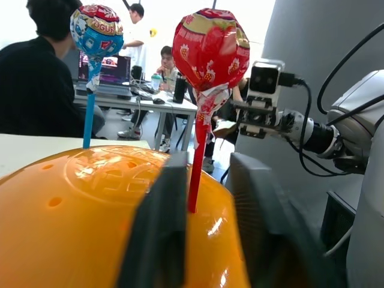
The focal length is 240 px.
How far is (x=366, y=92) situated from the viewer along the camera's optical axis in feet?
1.128

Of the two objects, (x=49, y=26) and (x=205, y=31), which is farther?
(x=49, y=26)

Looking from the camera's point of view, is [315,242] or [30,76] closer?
[315,242]

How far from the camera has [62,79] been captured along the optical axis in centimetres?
91.5

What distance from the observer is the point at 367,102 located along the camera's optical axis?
33.8 cm

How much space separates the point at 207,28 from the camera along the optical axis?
0.093 meters

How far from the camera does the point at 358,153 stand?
1.227ft

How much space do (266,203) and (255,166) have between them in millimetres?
17

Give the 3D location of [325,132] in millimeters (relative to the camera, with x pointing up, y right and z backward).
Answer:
(20, 222, -390)

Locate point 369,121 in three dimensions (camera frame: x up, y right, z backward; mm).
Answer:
(32, 250, -328)

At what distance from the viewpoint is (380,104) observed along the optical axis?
31.9 centimetres

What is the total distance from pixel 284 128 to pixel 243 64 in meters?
0.302

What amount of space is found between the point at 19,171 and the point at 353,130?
41.5 cm

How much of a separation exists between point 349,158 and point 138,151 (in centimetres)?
37.9

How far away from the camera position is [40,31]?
903 millimetres

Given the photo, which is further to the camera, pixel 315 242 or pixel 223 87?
pixel 223 87

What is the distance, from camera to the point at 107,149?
0.564 feet

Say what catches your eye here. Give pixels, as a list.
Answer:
- red stick [197, 173]
